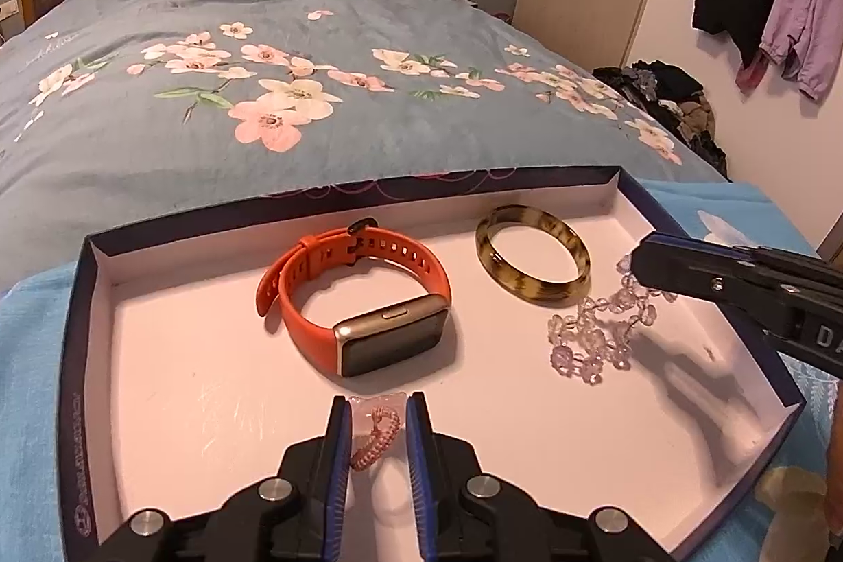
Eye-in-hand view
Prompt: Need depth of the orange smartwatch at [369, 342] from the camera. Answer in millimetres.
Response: Its depth is about 141 millimetres.

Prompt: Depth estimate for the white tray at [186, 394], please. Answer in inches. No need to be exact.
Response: Close to 6 inches.

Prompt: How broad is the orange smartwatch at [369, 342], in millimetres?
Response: It's about 65 millimetres across.

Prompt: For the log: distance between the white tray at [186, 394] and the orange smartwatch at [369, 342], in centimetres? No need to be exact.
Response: About 7 centimetres, straight-line.

